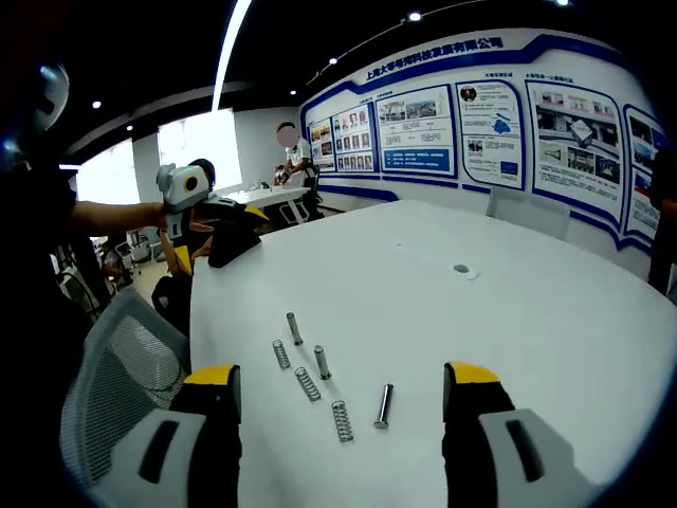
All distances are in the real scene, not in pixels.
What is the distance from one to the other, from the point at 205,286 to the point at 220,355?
11.75 inches

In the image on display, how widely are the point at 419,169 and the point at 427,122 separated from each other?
0.596 m

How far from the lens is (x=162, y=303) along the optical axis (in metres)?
0.811

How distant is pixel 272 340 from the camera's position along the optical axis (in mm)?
345

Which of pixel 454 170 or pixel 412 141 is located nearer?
pixel 454 170

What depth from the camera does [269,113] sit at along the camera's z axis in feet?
12.497

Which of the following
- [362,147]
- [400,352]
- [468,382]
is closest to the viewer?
[468,382]

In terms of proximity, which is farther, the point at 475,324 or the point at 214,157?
the point at 214,157

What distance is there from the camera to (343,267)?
1.832ft

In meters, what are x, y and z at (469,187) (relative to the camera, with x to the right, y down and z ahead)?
(1.282, -0.753, 1.918)

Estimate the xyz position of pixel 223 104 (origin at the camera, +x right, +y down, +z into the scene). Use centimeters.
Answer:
(-239.5, -318.6, 319.6)

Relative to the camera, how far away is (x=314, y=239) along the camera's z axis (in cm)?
76.4

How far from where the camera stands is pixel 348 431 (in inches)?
7.71

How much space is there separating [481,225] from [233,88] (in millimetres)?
4235

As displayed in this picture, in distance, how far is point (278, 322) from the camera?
1.269 feet

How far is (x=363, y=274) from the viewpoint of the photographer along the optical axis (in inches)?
20.25

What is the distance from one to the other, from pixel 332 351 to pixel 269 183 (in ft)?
15.117

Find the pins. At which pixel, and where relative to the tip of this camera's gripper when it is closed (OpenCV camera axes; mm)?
(319,363), offset (-32, 64, 132)
